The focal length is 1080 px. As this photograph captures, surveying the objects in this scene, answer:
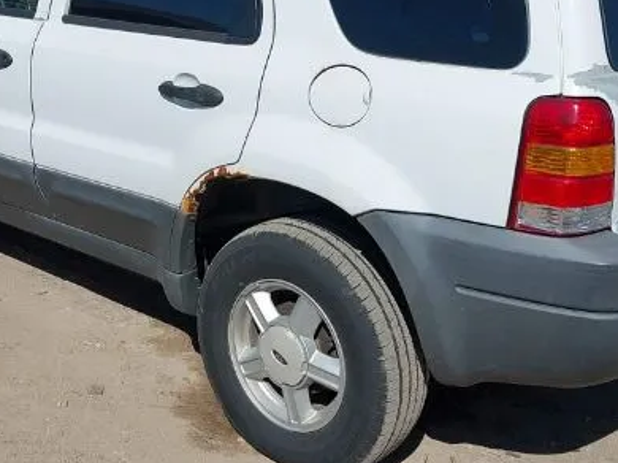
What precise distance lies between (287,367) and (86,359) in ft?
3.58

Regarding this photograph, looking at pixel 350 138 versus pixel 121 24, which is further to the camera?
pixel 121 24

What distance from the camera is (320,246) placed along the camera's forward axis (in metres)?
3.11

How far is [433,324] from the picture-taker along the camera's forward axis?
2.96 meters

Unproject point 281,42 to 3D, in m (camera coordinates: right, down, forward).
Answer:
(-0.08, -0.55, 3.13)

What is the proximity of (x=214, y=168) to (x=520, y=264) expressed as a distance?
103 centimetres

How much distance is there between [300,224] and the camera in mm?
3213

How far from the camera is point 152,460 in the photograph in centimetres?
347

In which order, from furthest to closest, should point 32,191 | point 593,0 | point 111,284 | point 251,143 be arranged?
point 111,284
point 32,191
point 251,143
point 593,0

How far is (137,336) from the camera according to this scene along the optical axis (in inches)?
169

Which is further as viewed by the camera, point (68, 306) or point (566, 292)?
point (68, 306)

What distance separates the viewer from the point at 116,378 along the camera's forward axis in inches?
156

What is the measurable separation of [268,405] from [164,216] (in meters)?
0.70

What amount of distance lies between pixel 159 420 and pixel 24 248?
175 cm

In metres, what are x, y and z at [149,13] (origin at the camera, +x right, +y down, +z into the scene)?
(-0.52, -0.72, 3.51)

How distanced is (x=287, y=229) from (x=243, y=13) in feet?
2.20

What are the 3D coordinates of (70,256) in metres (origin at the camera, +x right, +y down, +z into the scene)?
(-1.11, 0.11, 5.05)

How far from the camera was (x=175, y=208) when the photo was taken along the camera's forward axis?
3486mm

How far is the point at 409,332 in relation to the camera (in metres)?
3.10

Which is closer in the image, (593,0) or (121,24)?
(593,0)

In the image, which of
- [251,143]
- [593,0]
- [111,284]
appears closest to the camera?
[593,0]

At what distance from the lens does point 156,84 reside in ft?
11.2

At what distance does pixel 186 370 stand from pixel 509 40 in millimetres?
1913
